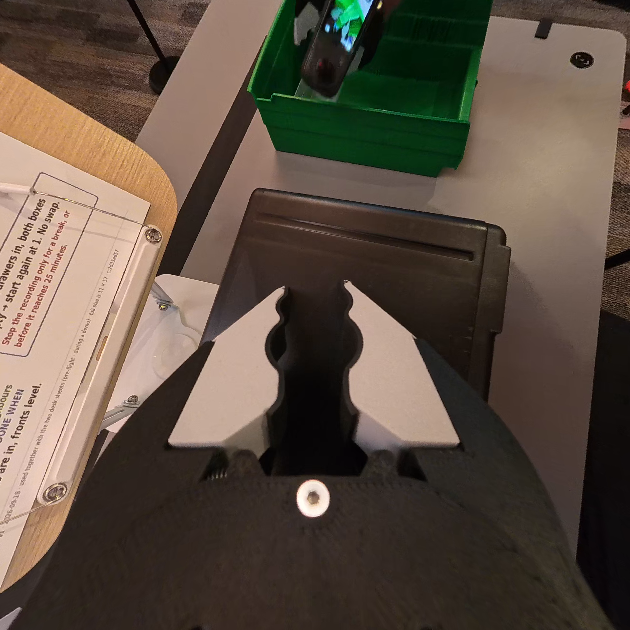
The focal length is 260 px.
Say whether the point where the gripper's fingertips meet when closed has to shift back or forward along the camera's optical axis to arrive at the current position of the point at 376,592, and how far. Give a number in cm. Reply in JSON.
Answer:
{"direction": "back", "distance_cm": 11.3}

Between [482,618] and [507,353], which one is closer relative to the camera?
[482,618]

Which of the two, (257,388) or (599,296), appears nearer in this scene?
(257,388)

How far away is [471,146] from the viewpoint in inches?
16.34

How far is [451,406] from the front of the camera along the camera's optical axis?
0.071 m

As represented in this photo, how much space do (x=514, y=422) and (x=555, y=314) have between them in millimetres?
154

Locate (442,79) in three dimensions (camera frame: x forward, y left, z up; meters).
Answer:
(0.439, -0.212, 0.392)

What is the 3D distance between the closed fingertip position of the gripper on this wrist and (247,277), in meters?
0.044

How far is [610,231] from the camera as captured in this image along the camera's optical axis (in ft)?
3.483

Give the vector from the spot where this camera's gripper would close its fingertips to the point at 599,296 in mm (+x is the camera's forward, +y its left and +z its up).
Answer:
(197, -375, 9)

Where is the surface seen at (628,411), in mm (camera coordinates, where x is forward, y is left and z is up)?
(317, -376, -116)

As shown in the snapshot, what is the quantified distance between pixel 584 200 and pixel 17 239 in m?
0.633

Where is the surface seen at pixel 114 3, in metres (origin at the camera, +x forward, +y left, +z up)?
(1.592, 1.207, 1.877)

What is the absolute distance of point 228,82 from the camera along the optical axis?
1.585 ft

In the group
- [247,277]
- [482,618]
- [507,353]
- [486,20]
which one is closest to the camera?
[482,618]

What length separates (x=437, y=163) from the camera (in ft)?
1.242

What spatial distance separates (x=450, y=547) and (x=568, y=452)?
403 millimetres

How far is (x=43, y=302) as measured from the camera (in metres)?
0.185

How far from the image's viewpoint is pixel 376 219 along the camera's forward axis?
0.163 m

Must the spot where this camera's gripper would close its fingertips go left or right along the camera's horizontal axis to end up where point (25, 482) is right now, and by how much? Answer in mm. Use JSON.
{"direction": "left", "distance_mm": 192}

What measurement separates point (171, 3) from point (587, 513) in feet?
8.782

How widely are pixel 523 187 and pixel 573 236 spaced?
97 mm

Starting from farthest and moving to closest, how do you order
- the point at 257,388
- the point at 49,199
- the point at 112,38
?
the point at 112,38 → the point at 49,199 → the point at 257,388

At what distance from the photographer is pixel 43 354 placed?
183mm

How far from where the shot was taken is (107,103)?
1413mm

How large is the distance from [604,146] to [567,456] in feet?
1.481

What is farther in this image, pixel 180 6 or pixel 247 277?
pixel 180 6
